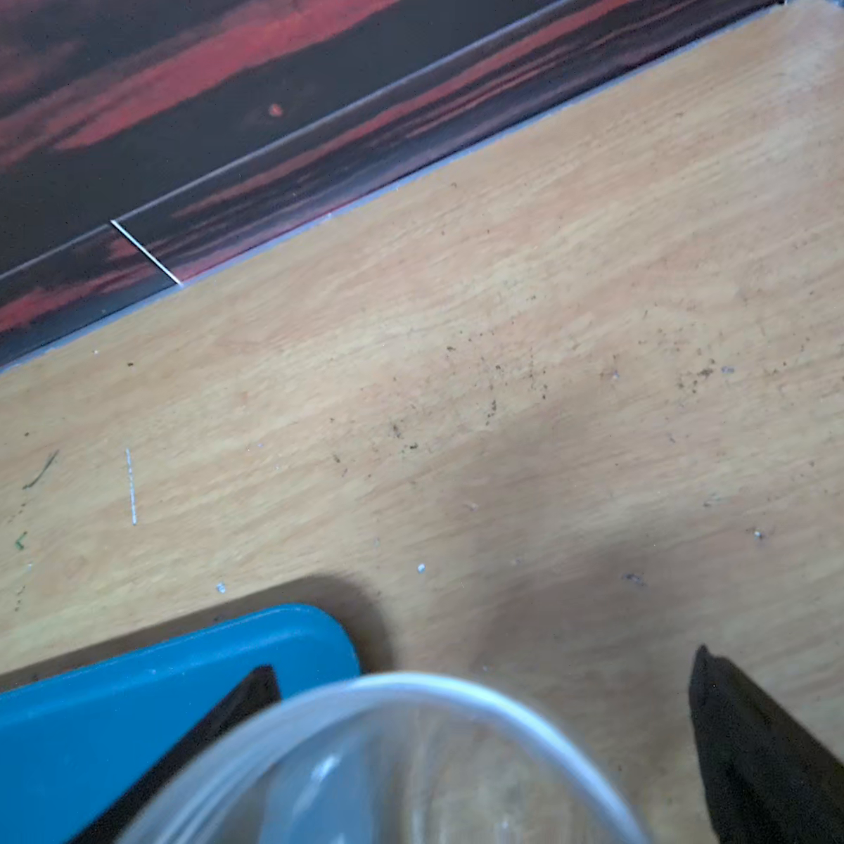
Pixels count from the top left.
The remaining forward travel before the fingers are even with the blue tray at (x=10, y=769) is 5 centimeters.
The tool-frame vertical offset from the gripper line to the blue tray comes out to 11 centimeters down.
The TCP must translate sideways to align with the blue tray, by 19 centimeters left.
